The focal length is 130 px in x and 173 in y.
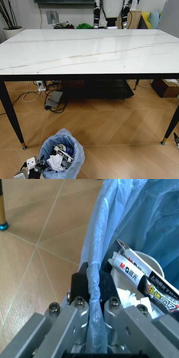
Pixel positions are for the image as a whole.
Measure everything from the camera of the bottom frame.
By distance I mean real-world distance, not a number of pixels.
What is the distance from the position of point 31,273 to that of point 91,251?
315 millimetres

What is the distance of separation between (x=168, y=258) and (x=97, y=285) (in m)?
0.177

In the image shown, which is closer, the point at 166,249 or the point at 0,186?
the point at 166,249

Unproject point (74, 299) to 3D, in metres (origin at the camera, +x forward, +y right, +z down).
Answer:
(0.100, -0.012, 0.019)

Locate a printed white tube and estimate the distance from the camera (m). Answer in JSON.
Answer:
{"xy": [150, 287], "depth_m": 0.157}

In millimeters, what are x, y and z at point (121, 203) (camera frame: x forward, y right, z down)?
(156, 38, -59)

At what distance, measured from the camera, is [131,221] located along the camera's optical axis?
0.632ft

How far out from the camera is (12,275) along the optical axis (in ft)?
1.160

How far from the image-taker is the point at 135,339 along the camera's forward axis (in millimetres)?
71

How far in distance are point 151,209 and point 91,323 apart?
15.9 centimetres

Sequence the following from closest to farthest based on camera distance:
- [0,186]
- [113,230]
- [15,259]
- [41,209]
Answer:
1. [113,230]
2. [0,186]
3. [15,259]
4. [41,209]

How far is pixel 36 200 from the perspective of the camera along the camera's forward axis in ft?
1.542

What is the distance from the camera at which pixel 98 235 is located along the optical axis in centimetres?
11.8

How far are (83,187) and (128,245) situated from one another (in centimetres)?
43.9

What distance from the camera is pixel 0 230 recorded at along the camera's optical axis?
1.272 ft

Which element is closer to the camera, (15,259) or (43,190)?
(15,259)

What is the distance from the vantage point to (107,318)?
91 mm

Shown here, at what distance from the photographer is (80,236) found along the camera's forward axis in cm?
47.1
